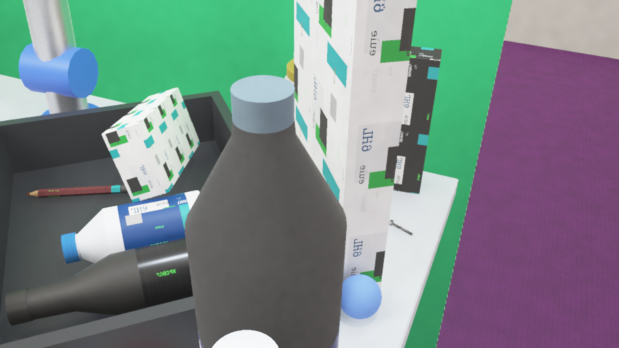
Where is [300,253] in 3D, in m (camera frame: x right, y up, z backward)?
(-0.005, -0.039, -0.272)

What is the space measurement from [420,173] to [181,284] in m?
0.336

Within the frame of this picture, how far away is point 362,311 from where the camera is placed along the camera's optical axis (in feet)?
1.728

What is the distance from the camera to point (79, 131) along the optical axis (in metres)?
0.746

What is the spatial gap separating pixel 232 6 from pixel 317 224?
800 millimetres

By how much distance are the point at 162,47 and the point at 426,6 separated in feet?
1.738

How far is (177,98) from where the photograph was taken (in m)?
0.706

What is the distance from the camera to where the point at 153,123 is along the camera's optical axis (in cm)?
59.7

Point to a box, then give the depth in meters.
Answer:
[416,118], 0.670 meters

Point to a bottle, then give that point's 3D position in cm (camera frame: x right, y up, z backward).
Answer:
(267, 230), at (-2.0, -2.7, -26.6)

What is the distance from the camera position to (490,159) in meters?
2.164

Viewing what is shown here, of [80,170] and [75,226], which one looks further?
[80,170]

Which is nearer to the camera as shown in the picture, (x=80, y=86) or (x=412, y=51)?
(x=412, y=51)

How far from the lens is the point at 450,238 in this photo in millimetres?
1071

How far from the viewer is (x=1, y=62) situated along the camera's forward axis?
1.309 m

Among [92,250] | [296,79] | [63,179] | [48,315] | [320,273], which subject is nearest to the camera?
[320,273]

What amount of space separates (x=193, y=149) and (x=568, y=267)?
136.2 cm

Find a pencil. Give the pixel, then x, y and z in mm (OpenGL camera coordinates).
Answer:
(79, 191), at (-288, -22, -700)

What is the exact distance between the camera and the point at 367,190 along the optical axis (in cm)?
50.3

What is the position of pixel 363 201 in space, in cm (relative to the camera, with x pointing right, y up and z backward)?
(4.9, -2.5, -50.9)

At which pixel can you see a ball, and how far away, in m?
[360, 297], 0.525 m
